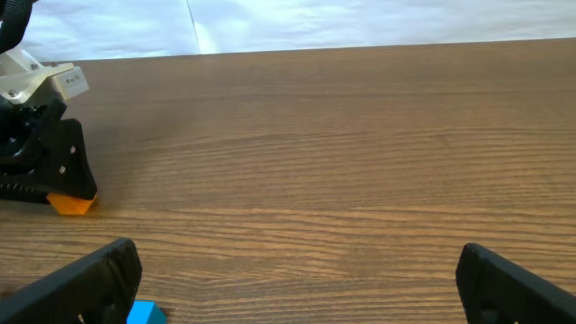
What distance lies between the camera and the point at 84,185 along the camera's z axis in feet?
1.050

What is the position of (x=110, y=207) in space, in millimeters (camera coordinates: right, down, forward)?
(-183, 47, 345)

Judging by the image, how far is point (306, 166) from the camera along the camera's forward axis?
0.365 meters

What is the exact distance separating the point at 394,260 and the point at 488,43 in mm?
492

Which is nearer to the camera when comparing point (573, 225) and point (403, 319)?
point (403, 319)

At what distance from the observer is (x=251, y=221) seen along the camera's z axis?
31.2 centimetres

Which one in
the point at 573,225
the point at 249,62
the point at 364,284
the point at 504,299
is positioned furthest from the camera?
the point at 249,62

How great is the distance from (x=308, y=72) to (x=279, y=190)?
0.871ft

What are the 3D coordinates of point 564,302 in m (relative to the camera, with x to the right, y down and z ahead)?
(0.056, 0.028, 0.064)

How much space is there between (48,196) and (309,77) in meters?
0.373

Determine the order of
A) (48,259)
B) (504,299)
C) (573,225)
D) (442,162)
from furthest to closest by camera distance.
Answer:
(442,162) → (48,259) → (573,225) → (504,299)

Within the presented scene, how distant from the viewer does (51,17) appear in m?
0.614

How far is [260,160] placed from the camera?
380mm

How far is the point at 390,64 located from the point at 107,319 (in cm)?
53.4

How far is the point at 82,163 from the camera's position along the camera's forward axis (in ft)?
1.038

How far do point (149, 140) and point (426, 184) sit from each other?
34.0cm

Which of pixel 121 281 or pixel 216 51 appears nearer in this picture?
pixel 121 281

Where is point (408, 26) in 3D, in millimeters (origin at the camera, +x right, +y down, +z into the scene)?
(213, -238, 567)

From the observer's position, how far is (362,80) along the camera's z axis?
500mm

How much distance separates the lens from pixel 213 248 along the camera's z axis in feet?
0.957

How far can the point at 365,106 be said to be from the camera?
0.444 metres

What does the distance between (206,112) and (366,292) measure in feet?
1.079

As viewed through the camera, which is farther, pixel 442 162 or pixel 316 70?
pixel 316 70
